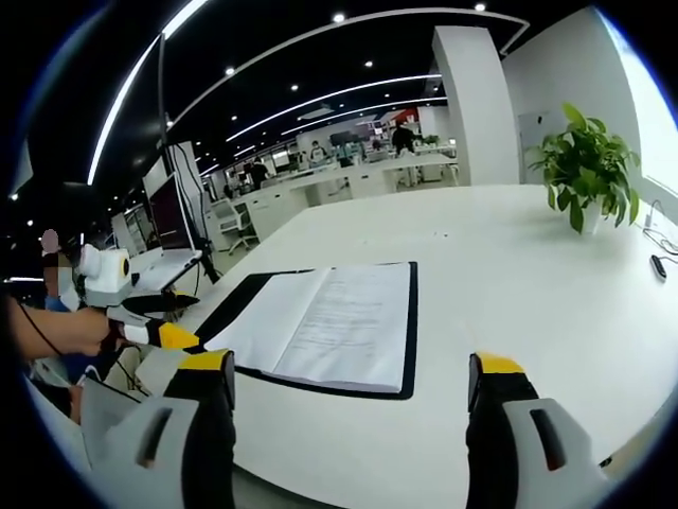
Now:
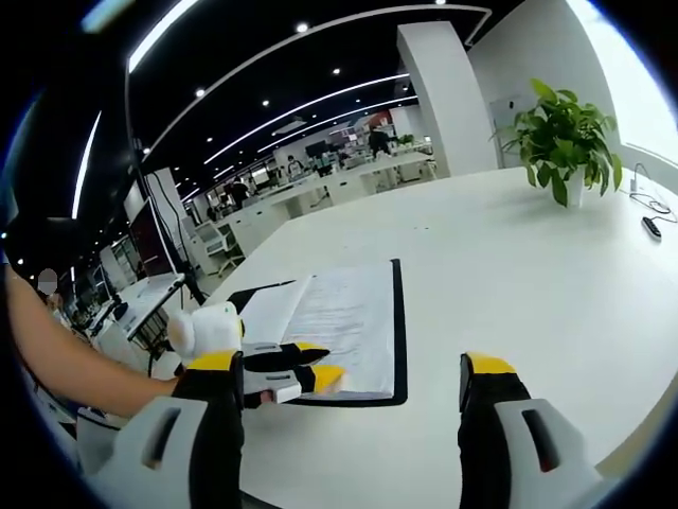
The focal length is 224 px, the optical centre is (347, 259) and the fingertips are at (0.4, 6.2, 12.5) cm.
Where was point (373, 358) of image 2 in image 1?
[385, 353]
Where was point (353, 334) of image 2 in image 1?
[368, 329]
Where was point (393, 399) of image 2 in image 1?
[400, 393]
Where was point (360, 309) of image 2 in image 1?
[377, 305]
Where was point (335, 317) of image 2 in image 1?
[351, 311]
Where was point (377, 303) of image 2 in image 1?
[393, 302]
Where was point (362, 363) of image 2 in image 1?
[375, 357]
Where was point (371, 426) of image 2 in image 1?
[378, 417]
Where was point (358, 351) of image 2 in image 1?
[372, 345]
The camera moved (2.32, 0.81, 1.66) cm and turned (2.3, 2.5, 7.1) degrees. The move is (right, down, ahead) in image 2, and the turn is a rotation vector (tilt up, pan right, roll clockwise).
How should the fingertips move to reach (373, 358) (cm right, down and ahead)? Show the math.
Match in image 1: (385, 353)
Lens distortion: too large to triangulate
Depth ≈ 25.9 cm
Right of the camera ≈ 3.1 cm
Down from the camera ≈ 12.3 cm
From the fingertips = (right, down, depth) - fingertips = (3.1, 12.3, 25.9) - (0.4, 6.2, 12.5) = (2.7, 6.1, 13.4) cm
If I closed now, would that point be between the fingertips? no
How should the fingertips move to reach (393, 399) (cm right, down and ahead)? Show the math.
Match in image 1: (400, 393)
Lens distortion: too large to triangulate
Depth ≈ 21.0 cm
Right of the camera ≈ 5.1 cm
Down from the camera ≈ 15.5 cm
From the fingertips = (right, down, depth) - fingertips = (5.1, 15.5, 21.0) - (0.4, 6.2, 12.5) = (4.7, 9.3, 8.5) cm
If I closed now, would that point be between the fingertips? no
